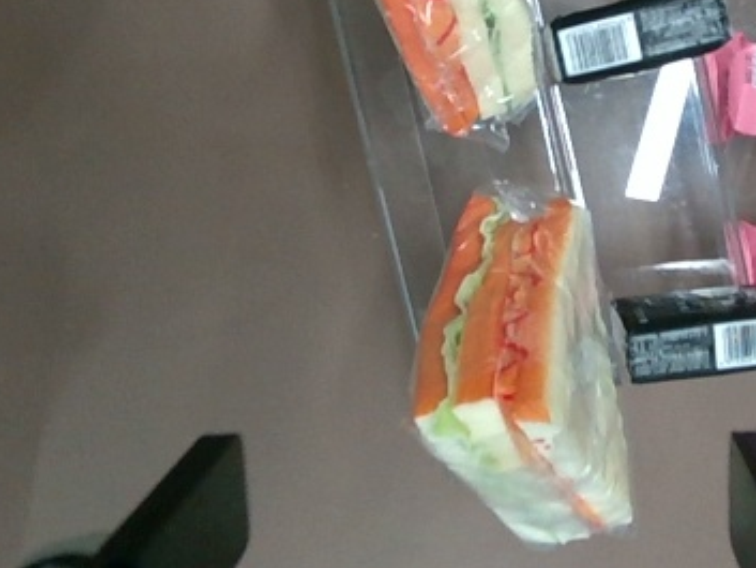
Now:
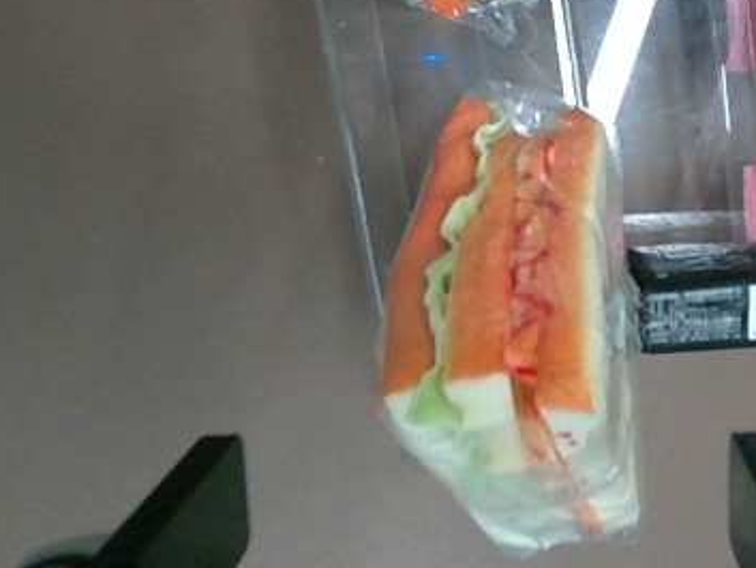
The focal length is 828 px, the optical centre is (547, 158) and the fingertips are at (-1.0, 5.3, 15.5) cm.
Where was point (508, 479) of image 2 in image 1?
[511, 478]
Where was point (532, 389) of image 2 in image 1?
[510, 408]
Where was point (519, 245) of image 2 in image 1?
[509, 307]
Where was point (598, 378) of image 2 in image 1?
[557, 400]
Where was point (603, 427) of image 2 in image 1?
[565, 434]
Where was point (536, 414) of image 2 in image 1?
[516, 426]
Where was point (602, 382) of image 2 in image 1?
[561, 403]
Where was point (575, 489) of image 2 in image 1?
[565, 486]
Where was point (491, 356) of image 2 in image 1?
[484, 388]
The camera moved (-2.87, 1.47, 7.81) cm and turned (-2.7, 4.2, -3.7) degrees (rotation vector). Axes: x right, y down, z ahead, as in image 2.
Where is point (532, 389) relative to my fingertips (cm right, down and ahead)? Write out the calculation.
In image 1: (510, 408)
Lens distortion: small
With the camera's turn undone = (510, 408) rotated by (2.7, -4.2, 3.7) degrees = (435, 363)
Parallax in x = 435 − 532 = -97 px
Pixels from centre = 435 − 547 = -112 px
Depth = (focal length × move right − pixels from centre × move ahead) / parallax = (828 × (-2.87) − (-112) × 7.81) / (-97) = (-2376.36 − (-874.72)) / (-97) = -1501.64 / (-97) = 15.5 cm
Right of the camera = (x − centre x) × depth / focal length = (532 − 547) × 15.5 / 828 = -0.3 cm
Down from the camera = (y − centre y) × depth / focal length = (389 − 158) × 15.5 / 828 = 4.3 cm
Offset = (right, down, depth) − fingertips = (-0.3, 4.3, 15.5) − (-1.0, 5.3, 15.5) = (0.7, -1.0, 0.0) cm
Would the fingertips close on that exact spot? yes
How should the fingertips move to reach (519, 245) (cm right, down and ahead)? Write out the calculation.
In image 1: (509, 307)
Lens distortion: small
With the camera's turn undone = (509, 307) rotated by (2.7, -4.2, 3.7) degrees = (440, 263)
Parallax in x = 440 − 519 = -79 px
Pixels from centre = 440 − 547 = -107 px
Depth = (focal length × move right − pixels from centre × move ahead) / parallax = (828 × (-2.87) − (-107) × 7.81) / (-79) = (-2376.36 − (-835.67)) / (-79) = -1540.69 / (-79) = 19.5 cm
Right of the camera = (x − centre x) × depth / focal length = (519 − 547) × 19.5 / 828 = -0.7 cm
Down from the camera = (y − centre y) × depth / focal length = (245 − 158) × 19.5 / 828 = 2.0 cm
Offset = (right, down, depth) − fingertips = (-0.7, 2.0, 19.5) − (-1.0, 5.3, 15.5) = (0.3, -3.3, 4.0) cm
Would the fingertips close on that exact spot? no
